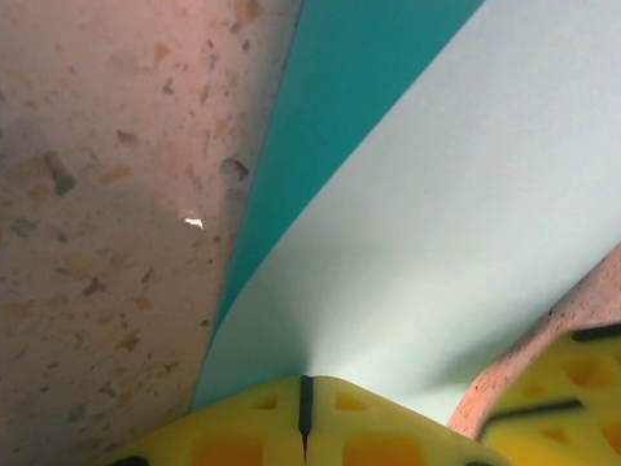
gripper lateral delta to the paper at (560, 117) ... 5.7 cm to the right
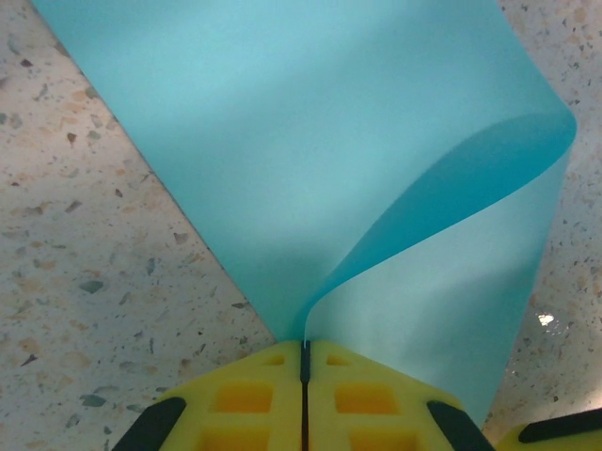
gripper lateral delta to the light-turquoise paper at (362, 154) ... 1.4 cm to the right
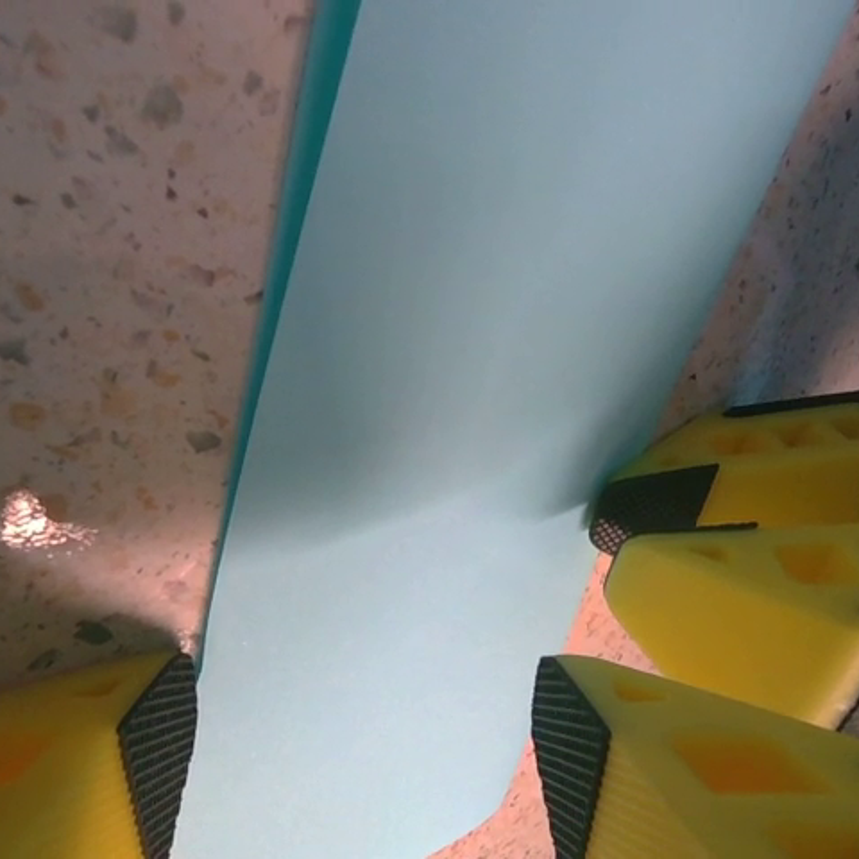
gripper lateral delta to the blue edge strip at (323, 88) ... 0.4 cm to the left
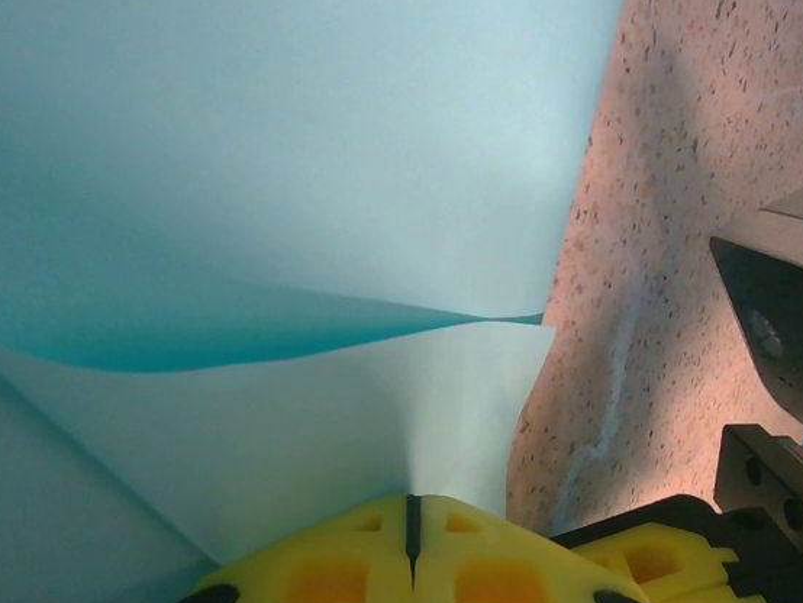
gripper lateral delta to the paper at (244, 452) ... 2.0 cm to the left
